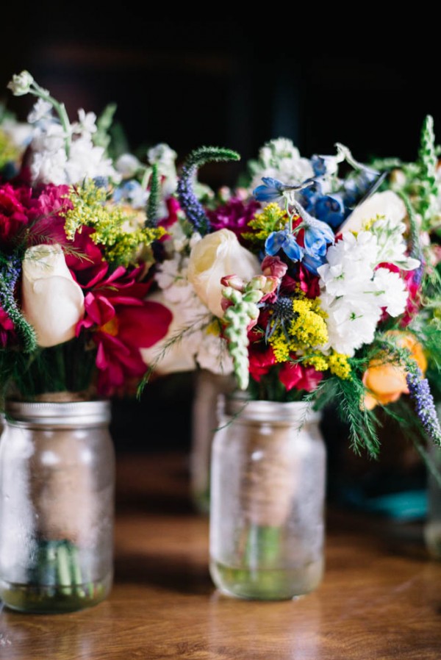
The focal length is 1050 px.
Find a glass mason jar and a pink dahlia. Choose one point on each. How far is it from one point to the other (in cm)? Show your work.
Glass mason jar: at (267, 500), depth ≈ 90.5 cm
Pink dahlia: at (122, 326), depth ≈ 87.9 cm
Offset across the image ≈ 19.4 cm
Depth offset = 90.5 - 87.9 = 2.6 cm
Total distance = sqrt(offset across the image^2 + depth offset^2) = sqrt(19.4^2 + 2.6^2) = 19.6 cm
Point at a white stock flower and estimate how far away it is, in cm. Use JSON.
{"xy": [357, 292], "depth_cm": 81.0}
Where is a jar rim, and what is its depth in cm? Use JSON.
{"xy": [59, 412], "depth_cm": 86.2}
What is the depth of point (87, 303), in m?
0.831
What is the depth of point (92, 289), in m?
0.843
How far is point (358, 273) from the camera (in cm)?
80.4
